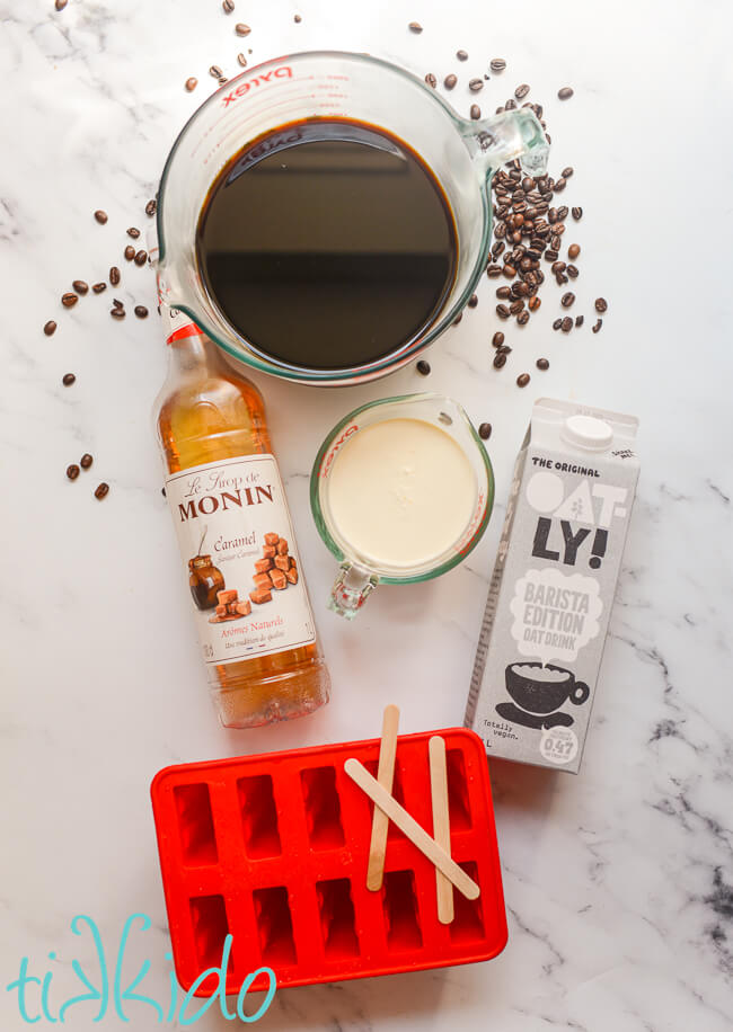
The estimated depth of the wooden popsicle stick at (441, 823) from the camera is 65.1 centimetres.
In this image, the depth of the caramel syrup bottle at (237, 537) is roughly 66.0 centimetres.
The camera sees the oatly carton at (554, 584) at a depth of 66.5 centimetres.
